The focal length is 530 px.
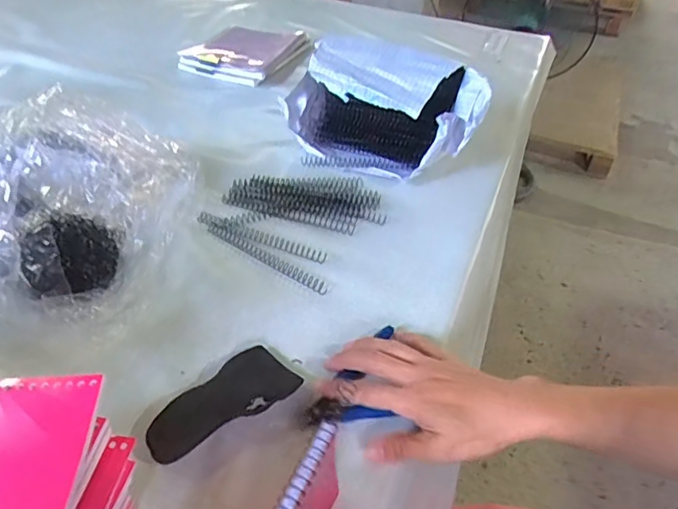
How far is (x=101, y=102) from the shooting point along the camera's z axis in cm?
76.8

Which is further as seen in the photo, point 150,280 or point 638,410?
point 150,280

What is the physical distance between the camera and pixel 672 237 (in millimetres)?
1885

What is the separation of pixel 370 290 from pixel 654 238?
1734 millimetres

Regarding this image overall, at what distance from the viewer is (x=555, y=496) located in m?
0.593

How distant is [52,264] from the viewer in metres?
0.481

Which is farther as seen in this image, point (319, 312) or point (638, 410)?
point (319, 312)

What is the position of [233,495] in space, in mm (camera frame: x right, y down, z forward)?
(-75, 170, 370)

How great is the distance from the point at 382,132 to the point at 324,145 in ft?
0.256

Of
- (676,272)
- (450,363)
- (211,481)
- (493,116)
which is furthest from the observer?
(676,272)

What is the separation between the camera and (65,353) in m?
0.419

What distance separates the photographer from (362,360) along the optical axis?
0.422 m

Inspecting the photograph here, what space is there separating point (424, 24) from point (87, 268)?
86.5 cm

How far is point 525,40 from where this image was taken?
41.17 inches

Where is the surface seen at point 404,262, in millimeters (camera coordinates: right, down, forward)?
(69, 9, 554)

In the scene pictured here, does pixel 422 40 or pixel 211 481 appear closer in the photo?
pixel 211 481

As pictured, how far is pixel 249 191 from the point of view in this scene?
2.047 feet

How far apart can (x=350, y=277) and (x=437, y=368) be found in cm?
14.8

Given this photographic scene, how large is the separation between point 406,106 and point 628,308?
1.336 m

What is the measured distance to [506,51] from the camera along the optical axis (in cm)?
94.4

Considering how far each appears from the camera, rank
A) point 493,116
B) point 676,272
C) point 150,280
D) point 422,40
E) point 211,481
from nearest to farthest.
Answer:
point 211,481 < point 150,280 < point 493,116 < point 422,40 < point 676,272

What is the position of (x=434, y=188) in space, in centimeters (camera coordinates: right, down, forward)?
(11.8, -8.2, 65.2)

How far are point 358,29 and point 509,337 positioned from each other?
35.78 inches
